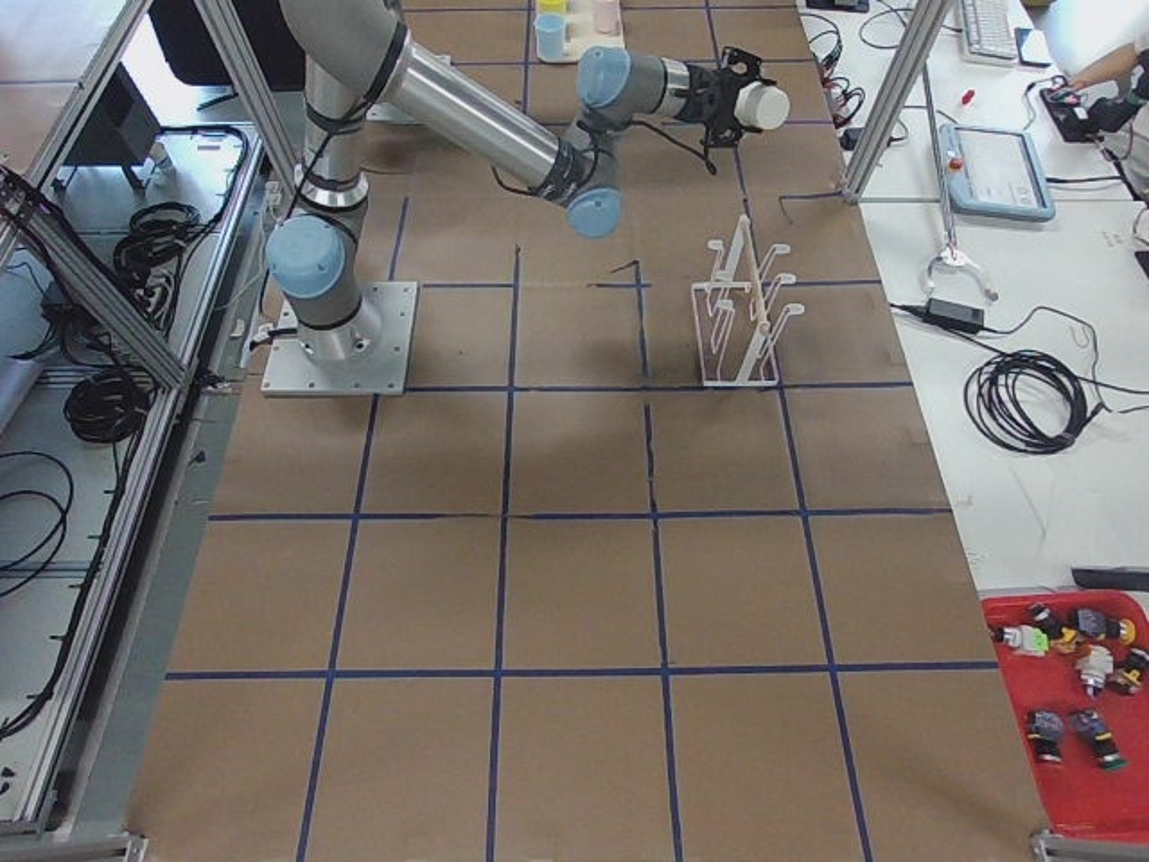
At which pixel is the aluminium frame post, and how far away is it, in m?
(918, 38), 1.105 m
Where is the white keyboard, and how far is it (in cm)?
(991, 36), 176.3 cm
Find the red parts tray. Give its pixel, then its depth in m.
(1061, 654), 1.008 m
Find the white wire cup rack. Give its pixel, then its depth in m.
(733, 318), 1.081 m
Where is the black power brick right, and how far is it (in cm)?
(936, 307), 133.6 cm
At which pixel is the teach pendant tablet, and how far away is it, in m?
(990, 171), 1.521 m
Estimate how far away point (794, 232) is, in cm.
136.2
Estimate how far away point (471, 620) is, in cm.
98.1
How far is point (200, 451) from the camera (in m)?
2.018
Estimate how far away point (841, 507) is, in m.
1.060
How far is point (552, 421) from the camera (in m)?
1.148
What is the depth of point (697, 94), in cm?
93.8
